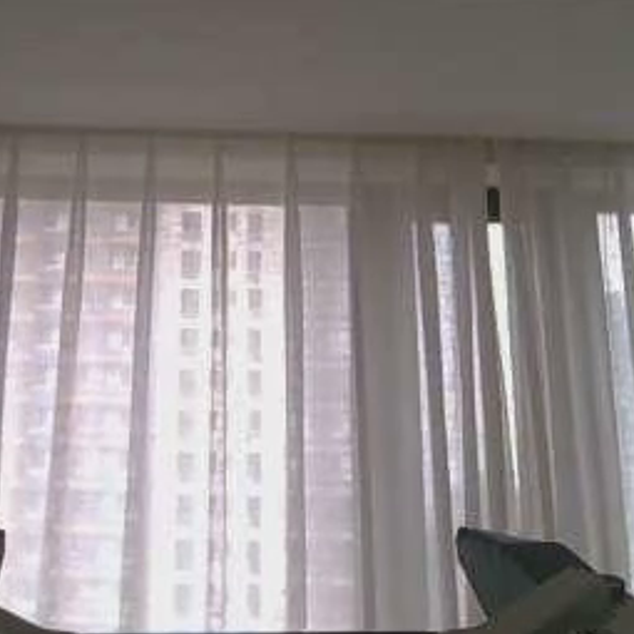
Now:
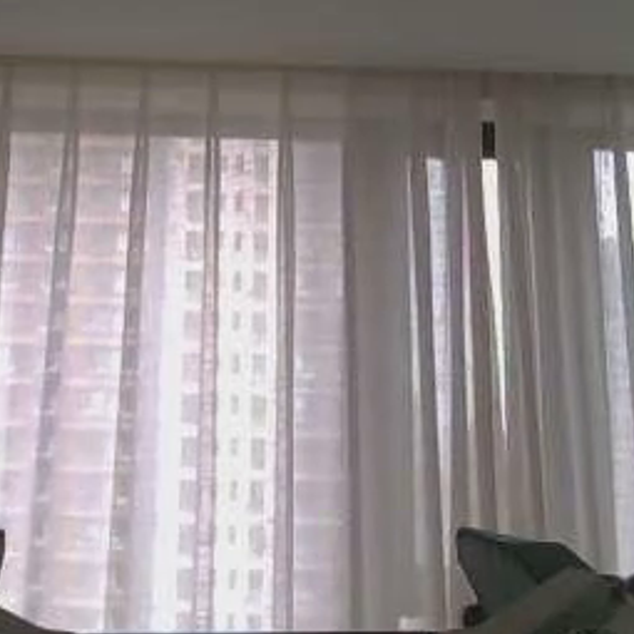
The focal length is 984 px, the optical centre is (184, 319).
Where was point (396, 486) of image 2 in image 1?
[410, 554]
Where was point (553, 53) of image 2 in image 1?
[556, 119]
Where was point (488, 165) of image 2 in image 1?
[494, 228]
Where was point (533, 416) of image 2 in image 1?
[546, 481]
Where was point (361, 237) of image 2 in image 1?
[369, 302]
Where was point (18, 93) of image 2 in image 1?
[25, 161]
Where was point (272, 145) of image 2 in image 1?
[277, 209]
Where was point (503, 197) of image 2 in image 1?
[509, 260]
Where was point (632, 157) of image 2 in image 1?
out of view
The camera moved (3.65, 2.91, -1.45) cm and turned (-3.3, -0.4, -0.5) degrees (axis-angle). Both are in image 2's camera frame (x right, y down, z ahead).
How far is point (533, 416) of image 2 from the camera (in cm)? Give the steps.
In image 1: (546, 481)
Lens distortion: small
Corrected for the turn = (546, 481) rotated by (3.3, 0.4, 0.5) degrees = (550, 427)
Shift in x = 550 - 533 = 17 px
Pixels from centre = 550 - 184 = 366 px
Depth = (focal length * move right - pixels from centre * move ahead) / shift = (984 * 3.65 - 366 * (-1.45)) / 17 = (3591.6 - (-530.7)) / 17 = 4122.3 / 17 = 242.5 cm
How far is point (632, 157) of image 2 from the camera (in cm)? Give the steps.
In image 1: out of view, so can't triangulate
Estimated depth ~ 263.6 cm
